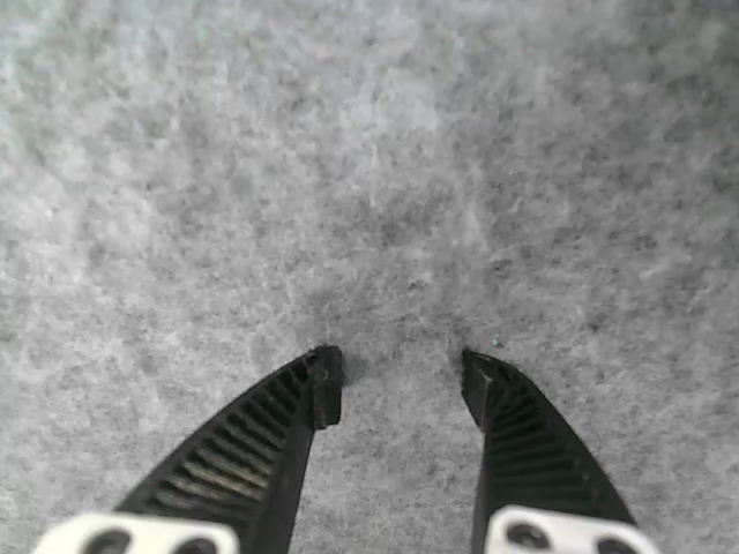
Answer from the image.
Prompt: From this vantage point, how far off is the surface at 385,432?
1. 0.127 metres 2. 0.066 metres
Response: 1.

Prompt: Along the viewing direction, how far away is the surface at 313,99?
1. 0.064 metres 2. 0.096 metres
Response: 2.

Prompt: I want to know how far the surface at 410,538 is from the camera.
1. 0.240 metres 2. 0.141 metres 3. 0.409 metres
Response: 2.

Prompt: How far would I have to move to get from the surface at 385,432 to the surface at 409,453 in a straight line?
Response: 0.009 metres

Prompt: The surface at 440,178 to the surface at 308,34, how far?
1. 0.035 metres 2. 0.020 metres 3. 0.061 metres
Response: 1.

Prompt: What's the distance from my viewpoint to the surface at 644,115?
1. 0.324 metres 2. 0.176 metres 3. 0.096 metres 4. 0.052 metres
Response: 3.

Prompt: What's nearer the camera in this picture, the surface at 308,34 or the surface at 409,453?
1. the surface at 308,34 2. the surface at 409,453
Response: 1.

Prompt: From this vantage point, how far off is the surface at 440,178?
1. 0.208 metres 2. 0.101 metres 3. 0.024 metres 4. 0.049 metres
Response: 2.

